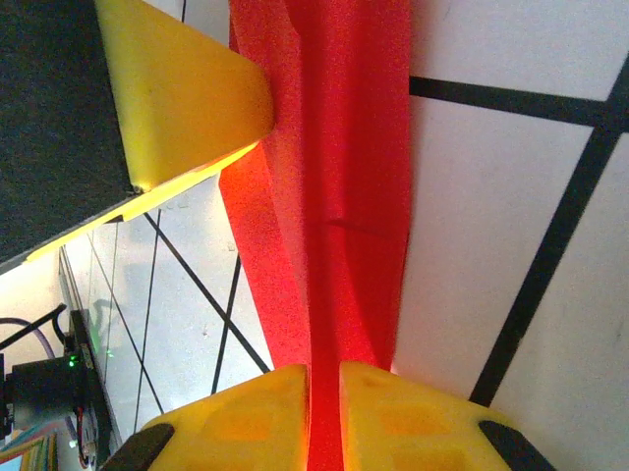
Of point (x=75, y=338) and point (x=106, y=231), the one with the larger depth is point (x=75, y=338).
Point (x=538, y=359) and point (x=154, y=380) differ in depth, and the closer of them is point (x=538, y=359).
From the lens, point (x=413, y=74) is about nine centimetres away.
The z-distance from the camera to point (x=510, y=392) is seven centimetres.
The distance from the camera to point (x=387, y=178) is nine centimetres.
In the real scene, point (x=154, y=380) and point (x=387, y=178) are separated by twenty-two centimetres, point to point.
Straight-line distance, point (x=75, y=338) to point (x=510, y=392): fifty centimetres.
